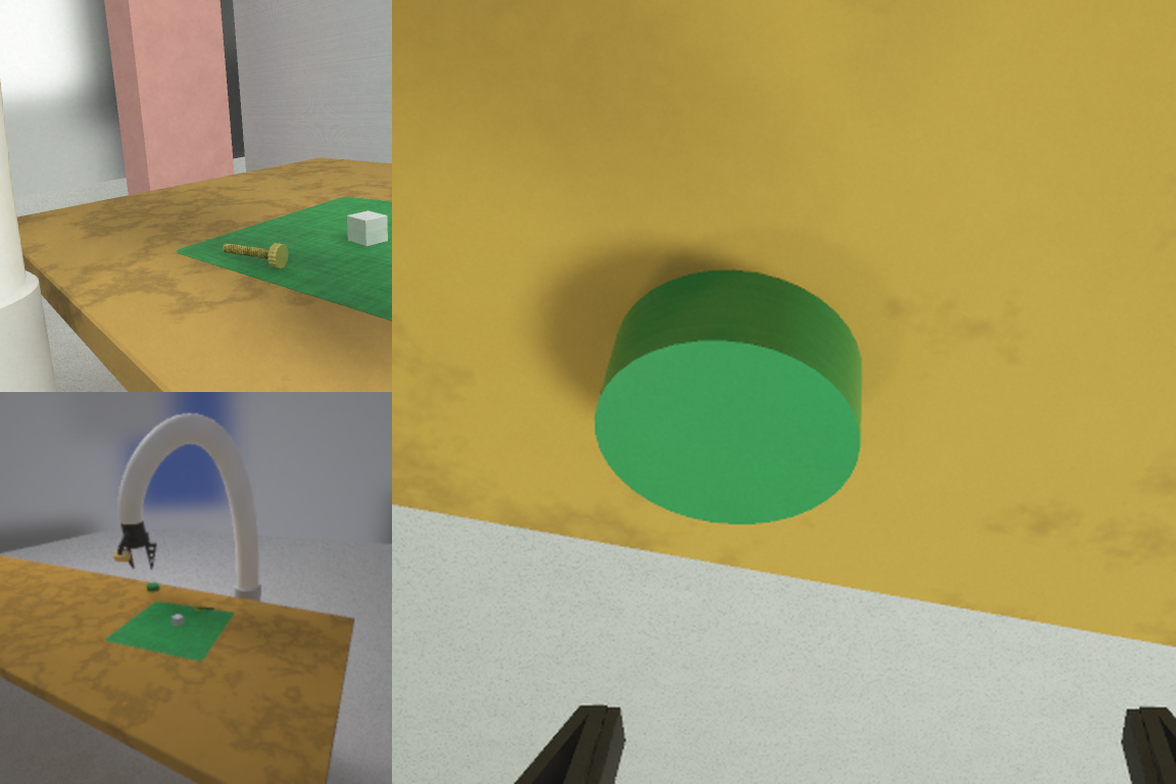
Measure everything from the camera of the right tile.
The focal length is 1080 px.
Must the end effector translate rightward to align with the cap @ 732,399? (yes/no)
No.
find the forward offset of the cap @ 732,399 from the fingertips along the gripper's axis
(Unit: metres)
0.061 metres.
